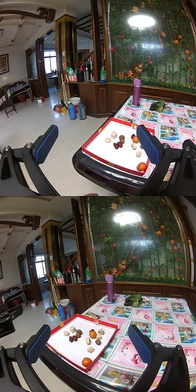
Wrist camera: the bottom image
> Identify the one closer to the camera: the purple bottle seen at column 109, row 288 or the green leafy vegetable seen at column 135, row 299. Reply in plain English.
The green leafy vegetable is closest.
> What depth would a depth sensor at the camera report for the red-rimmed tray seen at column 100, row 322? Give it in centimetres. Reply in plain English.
The camera is 45.7 cm from the red-rimmed tray seen at column 100, row 322.
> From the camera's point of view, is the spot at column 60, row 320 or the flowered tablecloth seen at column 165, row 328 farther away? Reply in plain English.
The spot at column 60, row 320 is the more distant one.
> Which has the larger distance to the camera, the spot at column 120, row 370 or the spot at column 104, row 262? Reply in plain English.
The more distant is the spot at column 104, row 262.
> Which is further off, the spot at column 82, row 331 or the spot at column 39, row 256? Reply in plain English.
Looks like the spot at column 39, row 256.
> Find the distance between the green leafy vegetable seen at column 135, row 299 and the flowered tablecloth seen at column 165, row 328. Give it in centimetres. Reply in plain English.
Straight line: 29.8 cm.
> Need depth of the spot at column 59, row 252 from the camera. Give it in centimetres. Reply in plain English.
The camera is 206.5 cm from the spot at column 59, row 252.
